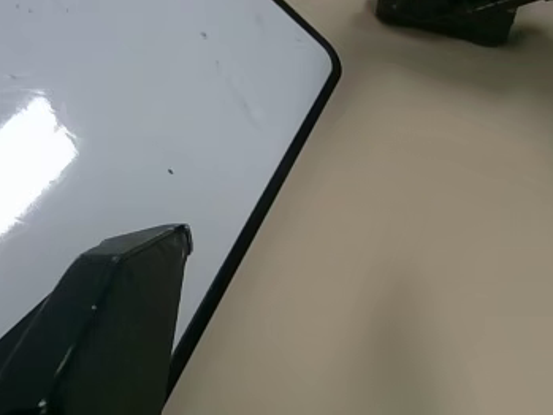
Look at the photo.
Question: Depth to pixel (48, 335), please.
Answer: 2.7 inches

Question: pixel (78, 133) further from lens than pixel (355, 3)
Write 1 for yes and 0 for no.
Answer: 0

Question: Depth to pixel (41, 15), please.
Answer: 7.0 inches

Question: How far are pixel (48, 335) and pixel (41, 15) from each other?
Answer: 5.4 inches

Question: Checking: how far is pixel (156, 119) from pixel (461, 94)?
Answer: 5.9 inches

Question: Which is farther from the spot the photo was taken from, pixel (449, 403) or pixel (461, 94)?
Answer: Pixel (461, 94)

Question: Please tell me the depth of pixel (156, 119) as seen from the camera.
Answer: 7.5 inches

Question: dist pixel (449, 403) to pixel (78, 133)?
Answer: 5.1 inches

